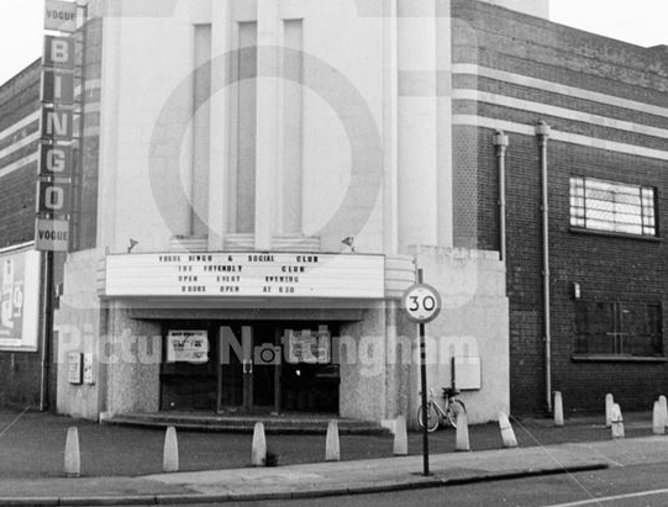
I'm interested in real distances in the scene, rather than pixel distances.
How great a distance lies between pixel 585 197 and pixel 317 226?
9.42 meters

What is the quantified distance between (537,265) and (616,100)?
617 cm

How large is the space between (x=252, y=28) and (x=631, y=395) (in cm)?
1530

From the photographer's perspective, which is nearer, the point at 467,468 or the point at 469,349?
the point at 467,468

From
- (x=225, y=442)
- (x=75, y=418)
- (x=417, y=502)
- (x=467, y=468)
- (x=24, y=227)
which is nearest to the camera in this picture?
(x=417, y=502)

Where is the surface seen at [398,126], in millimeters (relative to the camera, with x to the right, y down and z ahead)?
(1607, -3190, 28710)

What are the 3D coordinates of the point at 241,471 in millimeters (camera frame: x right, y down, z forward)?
(-1555, 3636, 19382)

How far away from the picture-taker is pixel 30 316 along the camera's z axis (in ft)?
115

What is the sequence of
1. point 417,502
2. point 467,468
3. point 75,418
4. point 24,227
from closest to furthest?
point 417,502, point 467,468, point 75,418, point 24,227

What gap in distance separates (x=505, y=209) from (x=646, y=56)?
322 inches

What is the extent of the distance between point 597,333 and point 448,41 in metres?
9.55

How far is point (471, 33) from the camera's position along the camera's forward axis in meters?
30.3

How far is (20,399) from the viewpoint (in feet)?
117

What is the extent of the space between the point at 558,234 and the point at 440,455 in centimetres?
1178

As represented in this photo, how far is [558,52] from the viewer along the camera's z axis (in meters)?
32.7

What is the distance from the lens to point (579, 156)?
3311cm

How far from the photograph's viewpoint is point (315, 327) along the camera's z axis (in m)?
27.9

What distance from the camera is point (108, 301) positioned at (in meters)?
28.1

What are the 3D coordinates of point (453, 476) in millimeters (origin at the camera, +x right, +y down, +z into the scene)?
(1935, 3619, 19120)

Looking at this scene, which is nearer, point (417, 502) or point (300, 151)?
point (417, 502)

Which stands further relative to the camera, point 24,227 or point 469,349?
point 24,227

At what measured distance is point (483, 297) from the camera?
2917 cm

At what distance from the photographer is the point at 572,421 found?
30.6 m
